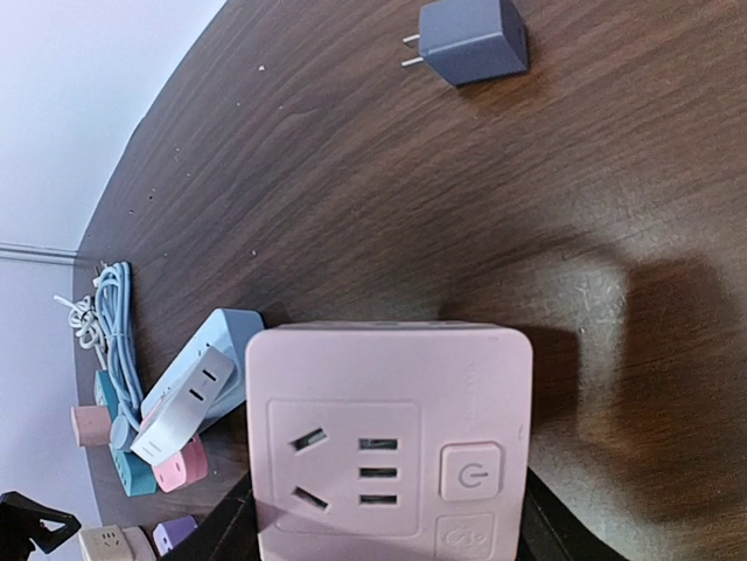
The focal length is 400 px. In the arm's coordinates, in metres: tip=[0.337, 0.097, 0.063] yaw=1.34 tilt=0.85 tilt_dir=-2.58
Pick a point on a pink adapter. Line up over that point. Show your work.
Pink adapter: at (390, 427)
Going straight down, the gripper lands at: (385, 490)
Offset right in the picture ≈ 0.016 m
Offset up in the picture ≈ 0.022 m
Picture right, in the arm's axes = (cos(yaw), sin(yaw)) = (cos(1.34), sin(1.34)) = (0.229, 0.973)
Picture up, in the arm's axes = (-sin(yaw), cos(yaw)) = (-0.973, 0.229)
Move = offset right × picture right + offset up × picture up = 0.016 × (0.229, 0.973) + 0.022 × (-0.973, 0.229) = (-0.018, 0.021) m
Goal = tip + move = (0.337, 0.097) + (-0.018, 0.021) = (0.319, 0.118) m
Distance to move = √((-0.018)² + 0.021²) = 0.028 m
Already lined up (within 0.02 m)? 0.028 ≥ 0.02, so no
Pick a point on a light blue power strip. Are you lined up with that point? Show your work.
Light blue power strip: at (135, 473)
Going straight down, the gripper lands at: (385, 490)
Offset right in the picture ≈ -0.333 m
Offset up in the picture ≈ -0.100 m (measured in the arm's xy plane; from this camera angle, the point appears above the landing spot)
Picture right, in the arm's axes = (cos(yaw), sin(yaw)) = (cos(1.34), sin(1.34)) = (0.229, 0.973)
Picture up, in the arm's axes = (-sin(yaw), cos(yaw)) = (-0.973, 0.229)
Move = offset right × picture right + offset up × picture up = -0.333 × (0.229, 0.973) + (-0.100) × (-0.973, 0.229) = (0.021, -0.347) m
Goal = tip + move = (0.337, 0.097) + (0.021, -0.347) = (0.358, -0.250) m
Distance to move = √(0.021² + (-0.347)²) = 0.348 m
Lined up (within 0.02 m)? 0.348 ≥ 0.02, so no
